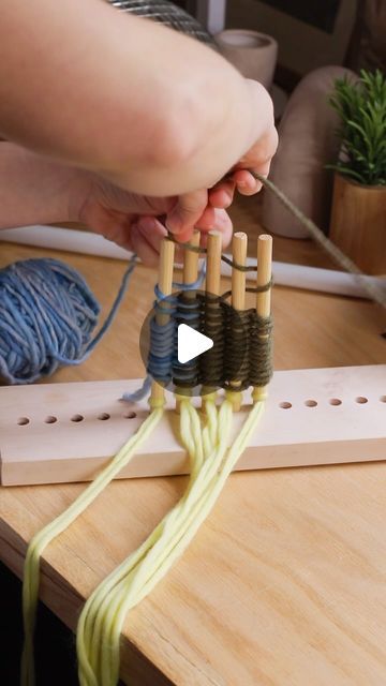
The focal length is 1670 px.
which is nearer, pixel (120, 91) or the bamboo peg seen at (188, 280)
Pixel (120, 91)
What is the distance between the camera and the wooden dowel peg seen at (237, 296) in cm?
105.6 cm
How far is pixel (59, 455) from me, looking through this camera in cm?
104.3 cm
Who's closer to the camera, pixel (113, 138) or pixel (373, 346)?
Pixel (113, 138)
